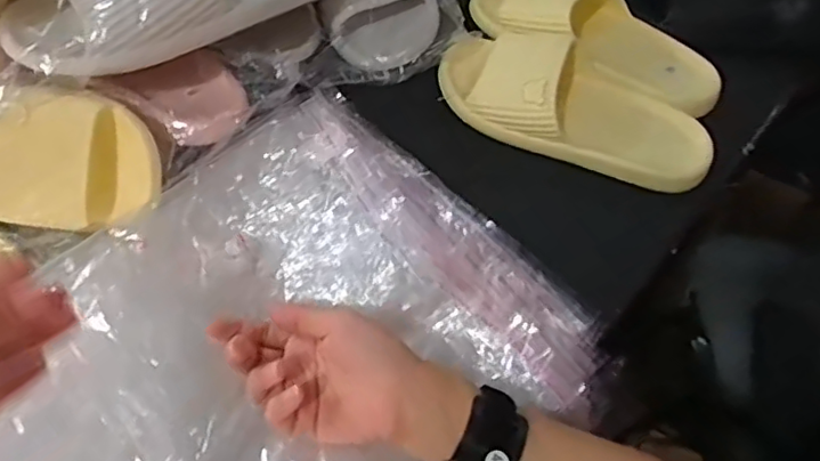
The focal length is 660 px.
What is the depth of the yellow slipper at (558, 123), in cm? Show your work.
Opposite edges: (439, 64), (714, 153)
Actual size across the line of sight: about 24.9 cm
Size in the image = sqrt((714 - 439)^2 + (153 - 64)^2) = 289 px
Distance = focal length * actual size / size in the image = 660 * 24.9 / 289 = 56.9 cm
